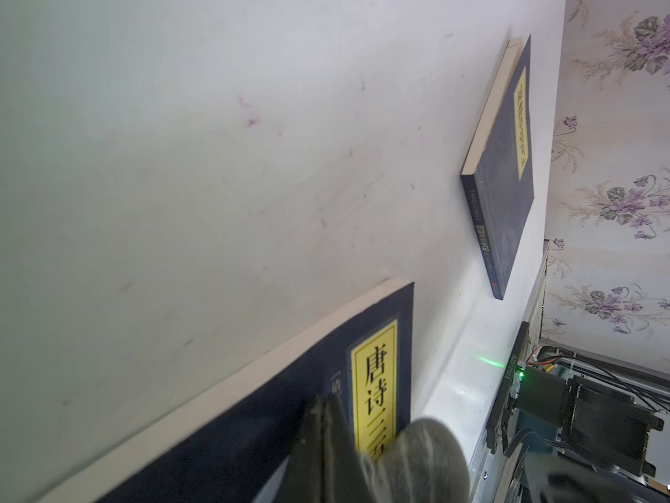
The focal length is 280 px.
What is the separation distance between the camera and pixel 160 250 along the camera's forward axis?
0.060m

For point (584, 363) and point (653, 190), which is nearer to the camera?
point (653, 190)

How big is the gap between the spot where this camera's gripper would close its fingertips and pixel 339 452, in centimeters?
2.8

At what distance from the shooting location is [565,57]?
0.493m

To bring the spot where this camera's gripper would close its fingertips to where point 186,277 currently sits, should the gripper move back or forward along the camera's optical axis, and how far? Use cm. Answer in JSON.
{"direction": "back", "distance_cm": 3.1}

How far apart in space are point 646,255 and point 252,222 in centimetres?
78.2

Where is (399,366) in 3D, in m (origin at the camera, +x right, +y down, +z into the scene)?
(0.030, 0.051, 0.135)

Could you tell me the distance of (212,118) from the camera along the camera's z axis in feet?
0.208

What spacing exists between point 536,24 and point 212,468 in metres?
0.368

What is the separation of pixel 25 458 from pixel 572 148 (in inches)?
29.37

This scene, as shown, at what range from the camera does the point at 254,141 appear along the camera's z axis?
0.234ft

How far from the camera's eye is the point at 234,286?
7.3 cm

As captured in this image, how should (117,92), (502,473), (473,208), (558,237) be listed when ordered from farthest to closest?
1. (558,237)
2. (502,473)
3. (473,208)
4. (117,92)

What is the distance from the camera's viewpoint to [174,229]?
0.201 feet

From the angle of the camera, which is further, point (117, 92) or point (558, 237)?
point (558, 237)

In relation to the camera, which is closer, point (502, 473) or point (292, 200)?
point (292, 200)

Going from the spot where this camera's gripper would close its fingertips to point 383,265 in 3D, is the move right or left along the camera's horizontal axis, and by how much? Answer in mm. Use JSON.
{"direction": "right", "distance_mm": 25}

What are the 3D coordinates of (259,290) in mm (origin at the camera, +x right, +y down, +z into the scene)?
(-22, 10, 79)

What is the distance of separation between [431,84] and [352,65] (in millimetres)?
59

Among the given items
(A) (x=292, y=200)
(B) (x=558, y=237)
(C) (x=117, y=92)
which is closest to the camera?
(C) (x=117, y=92)

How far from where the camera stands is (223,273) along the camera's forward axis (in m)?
0.070

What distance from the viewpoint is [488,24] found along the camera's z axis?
175 mm

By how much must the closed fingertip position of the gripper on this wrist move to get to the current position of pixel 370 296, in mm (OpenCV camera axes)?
(18, -32, 23)

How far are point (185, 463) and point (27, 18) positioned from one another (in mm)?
85

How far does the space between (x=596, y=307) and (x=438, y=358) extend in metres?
0.690

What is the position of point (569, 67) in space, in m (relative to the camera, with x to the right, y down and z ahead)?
(0.403, -0.298, 0.497)

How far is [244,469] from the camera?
0.253 feet
